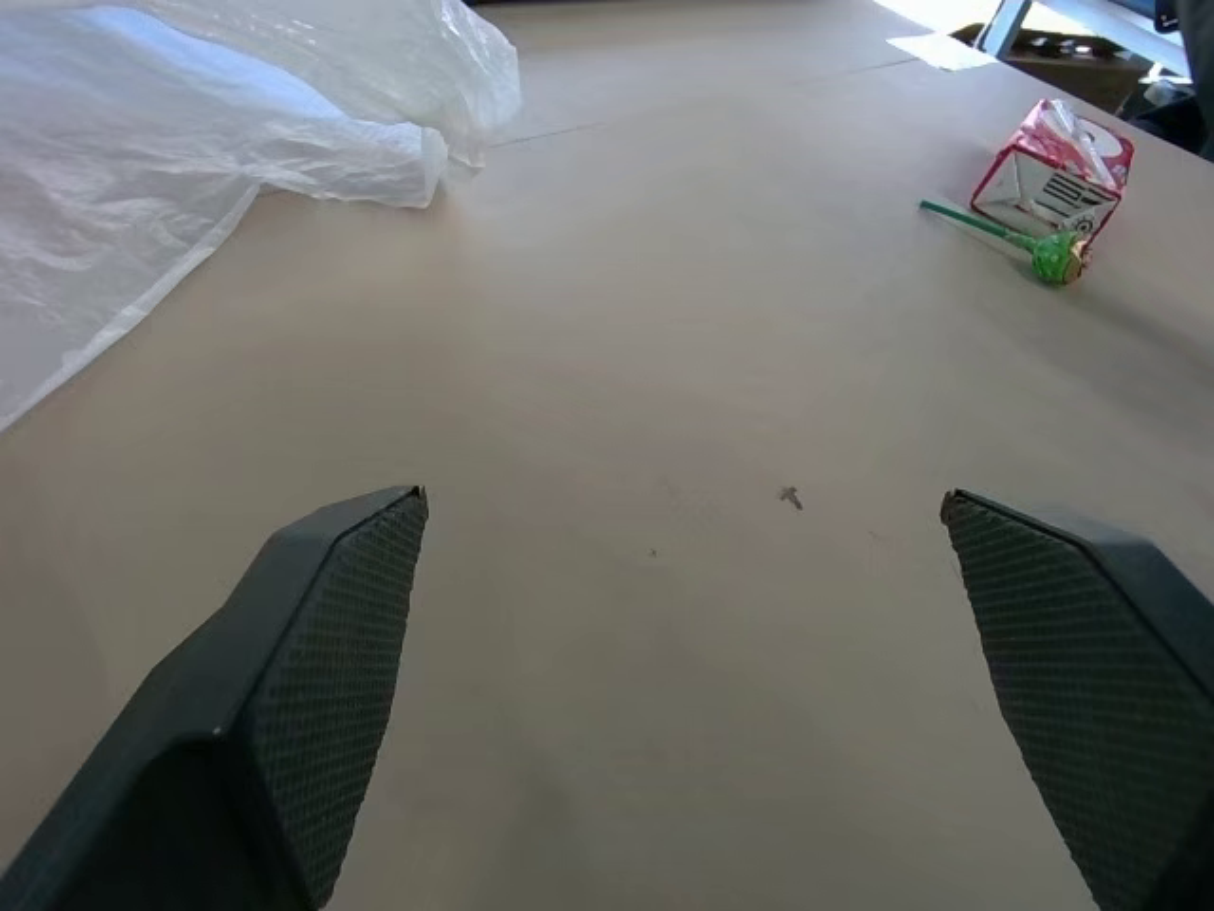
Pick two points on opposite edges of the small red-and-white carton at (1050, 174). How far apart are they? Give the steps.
Real span ~ 6.2 cm
Edges: (1005, 147), (1113, 211)
Apparent span = sqrt((1113 - 1005)**2 + (211 - 147)**2) = 126 px
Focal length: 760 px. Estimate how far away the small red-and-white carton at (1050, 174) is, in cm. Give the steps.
Distance = focal length * real span / apparent span = 760 * 6.2 / 126 = 37.4 cm
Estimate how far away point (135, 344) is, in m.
0.201
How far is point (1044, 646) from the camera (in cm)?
8.0
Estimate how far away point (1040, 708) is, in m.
0.080
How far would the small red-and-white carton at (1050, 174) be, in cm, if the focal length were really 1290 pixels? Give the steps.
Distance = focal length * real span / apparent span = 1290 * 6.2 / 126 = 63.5 cm
